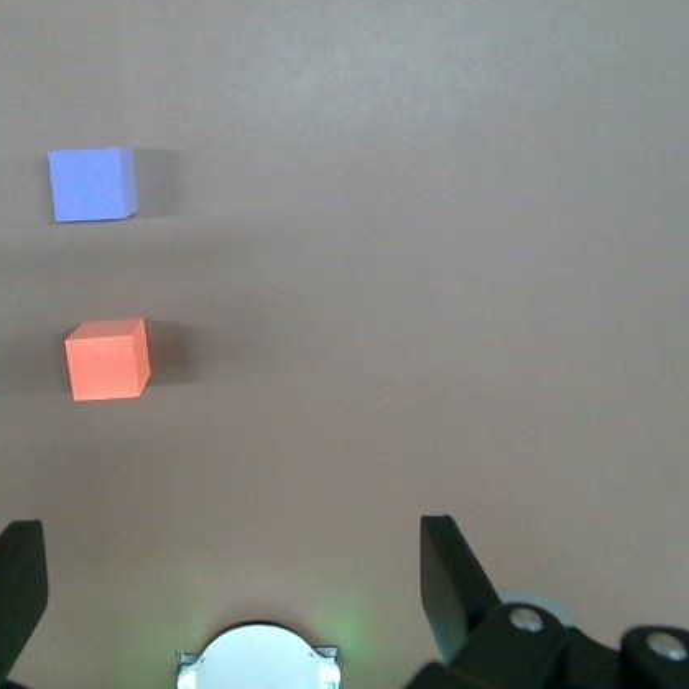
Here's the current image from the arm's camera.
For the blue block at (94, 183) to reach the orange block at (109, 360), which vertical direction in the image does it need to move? down
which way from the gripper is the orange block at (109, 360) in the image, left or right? left
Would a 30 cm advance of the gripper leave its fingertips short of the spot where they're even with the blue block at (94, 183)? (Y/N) Y
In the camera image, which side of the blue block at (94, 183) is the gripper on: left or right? right
